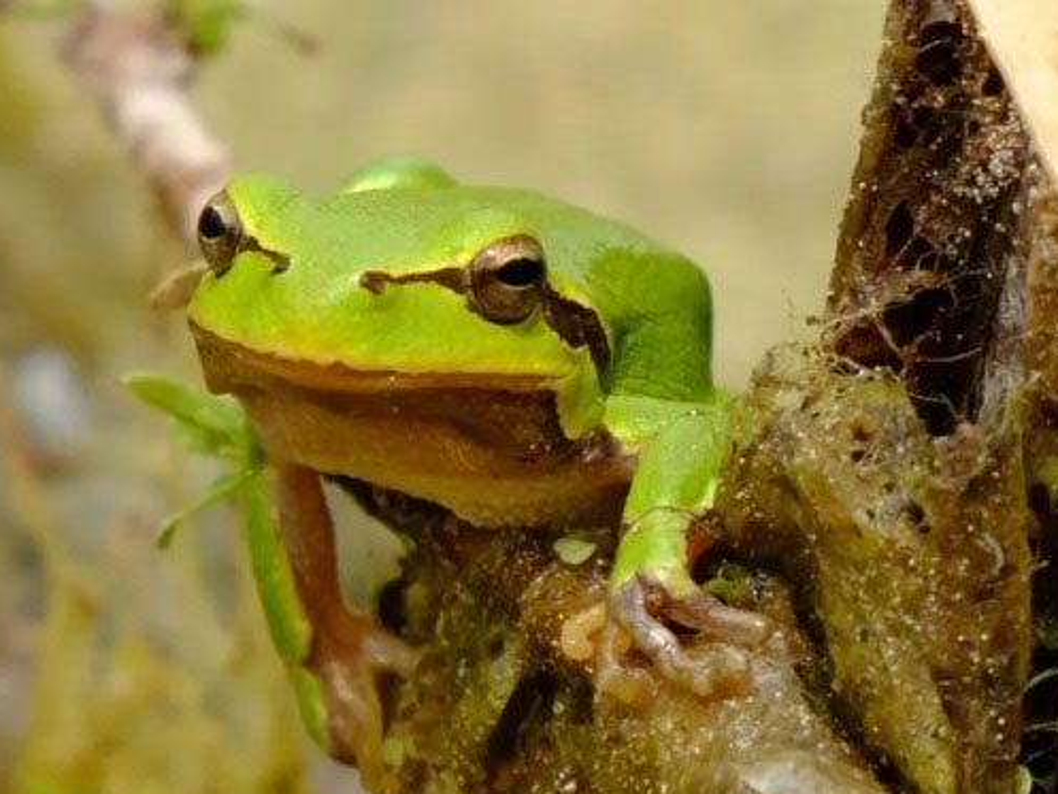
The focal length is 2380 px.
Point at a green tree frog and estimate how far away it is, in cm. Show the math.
Position in the image: (456, 401)
Edges: (205, 277), (763, 626)
Size in the image = √((763 − 205)² + (626 − 277)²) = 658 px
Real size ≈ 2.4 cm
Distance from the camera = focal length × real size / size in the image = 2380 × 2.4 / 658 = 8.7 cm
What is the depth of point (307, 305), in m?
0.083
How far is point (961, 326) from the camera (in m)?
0.076
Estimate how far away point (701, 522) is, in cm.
8.1
